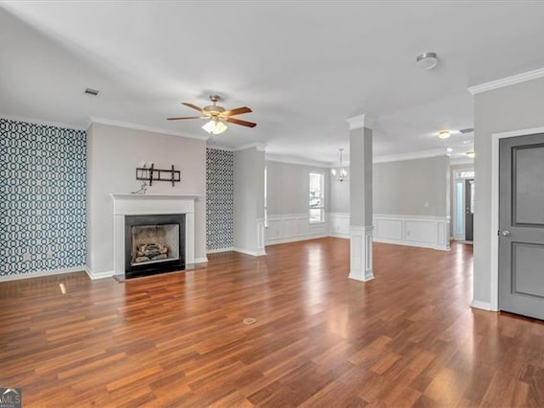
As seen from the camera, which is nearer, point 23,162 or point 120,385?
point 120,385

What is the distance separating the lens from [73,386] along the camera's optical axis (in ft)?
6.73

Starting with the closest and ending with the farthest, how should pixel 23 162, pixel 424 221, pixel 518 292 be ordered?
pixel 518 292
pixel 23 162
pixel 424 221

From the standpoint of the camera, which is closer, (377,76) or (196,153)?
(377,76)

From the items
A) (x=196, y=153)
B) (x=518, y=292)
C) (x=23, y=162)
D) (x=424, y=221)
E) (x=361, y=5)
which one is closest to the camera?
(x=361, y=5)

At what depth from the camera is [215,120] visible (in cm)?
373

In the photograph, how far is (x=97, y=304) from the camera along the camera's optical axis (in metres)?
3.69

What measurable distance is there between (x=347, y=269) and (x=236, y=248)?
10.3 ft

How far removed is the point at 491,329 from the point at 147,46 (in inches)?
171

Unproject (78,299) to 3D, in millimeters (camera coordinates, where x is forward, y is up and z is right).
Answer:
(3852, -1279, -2605)

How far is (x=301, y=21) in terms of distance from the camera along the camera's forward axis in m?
2.26

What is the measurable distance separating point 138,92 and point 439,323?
14.7 feet

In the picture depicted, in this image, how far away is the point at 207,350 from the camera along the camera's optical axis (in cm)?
257

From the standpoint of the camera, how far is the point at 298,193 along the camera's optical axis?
9.61 meters

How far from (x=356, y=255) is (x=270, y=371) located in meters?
3.01

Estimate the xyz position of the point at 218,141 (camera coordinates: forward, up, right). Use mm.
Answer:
(6803, 1476, -1256)

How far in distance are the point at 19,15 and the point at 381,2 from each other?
2.70 meters

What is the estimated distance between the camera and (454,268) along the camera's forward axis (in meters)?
5.68

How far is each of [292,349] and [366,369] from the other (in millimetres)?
637

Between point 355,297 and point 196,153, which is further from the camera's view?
point 196,153

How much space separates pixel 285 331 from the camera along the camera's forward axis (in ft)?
9.64

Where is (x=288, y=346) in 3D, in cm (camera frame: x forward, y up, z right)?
(265, -130, 15)

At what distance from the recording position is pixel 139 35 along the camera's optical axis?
2440 millimetres
